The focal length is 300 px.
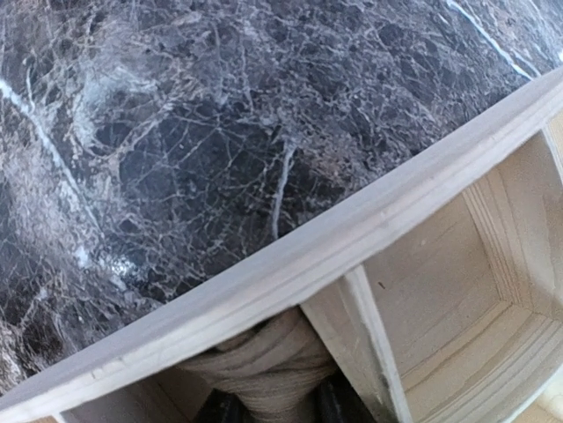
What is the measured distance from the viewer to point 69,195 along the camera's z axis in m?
0.11

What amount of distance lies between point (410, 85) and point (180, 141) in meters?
0.09

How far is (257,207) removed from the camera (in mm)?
107

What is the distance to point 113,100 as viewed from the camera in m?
0.10

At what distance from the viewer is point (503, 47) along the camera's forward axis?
108mm

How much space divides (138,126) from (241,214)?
0.174 ft

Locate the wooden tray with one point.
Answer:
(308, 256)

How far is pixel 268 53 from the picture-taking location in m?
0.11

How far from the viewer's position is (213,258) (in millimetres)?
107

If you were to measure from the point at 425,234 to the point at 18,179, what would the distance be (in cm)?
17.7

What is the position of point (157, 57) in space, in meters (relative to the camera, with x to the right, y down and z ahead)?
(-0.048, -0.063, 0.105)

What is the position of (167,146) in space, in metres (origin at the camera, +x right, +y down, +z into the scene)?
(-0.040, -0.025, 0.106)

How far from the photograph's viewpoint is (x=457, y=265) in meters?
0.11

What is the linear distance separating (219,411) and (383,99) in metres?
0.12

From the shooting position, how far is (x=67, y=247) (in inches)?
4.17

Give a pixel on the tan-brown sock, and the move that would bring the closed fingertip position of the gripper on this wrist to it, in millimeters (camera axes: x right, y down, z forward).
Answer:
[274, 366], offset (-2, -14, -22)
